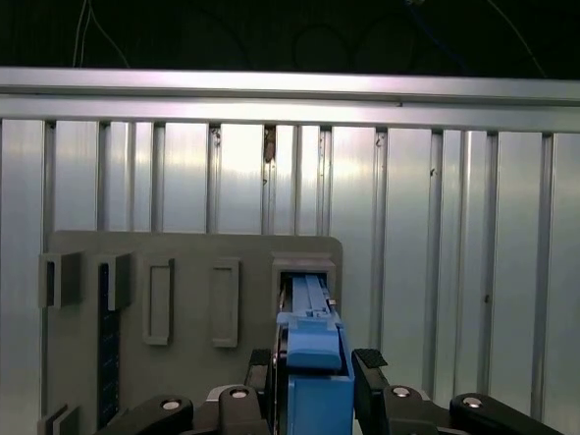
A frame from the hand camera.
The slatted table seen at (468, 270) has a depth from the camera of 283 millimetres.
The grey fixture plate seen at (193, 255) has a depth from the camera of 273 millimetres.
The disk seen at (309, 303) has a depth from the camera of 173 millimetres.
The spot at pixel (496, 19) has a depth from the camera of 1090 millimetres.
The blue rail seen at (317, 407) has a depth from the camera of 117 millimetres.
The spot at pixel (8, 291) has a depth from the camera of 284 millimetres.
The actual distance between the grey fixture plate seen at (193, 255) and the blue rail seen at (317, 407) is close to 177 millimetres.
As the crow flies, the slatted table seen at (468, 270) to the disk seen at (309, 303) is 163 millimetres.
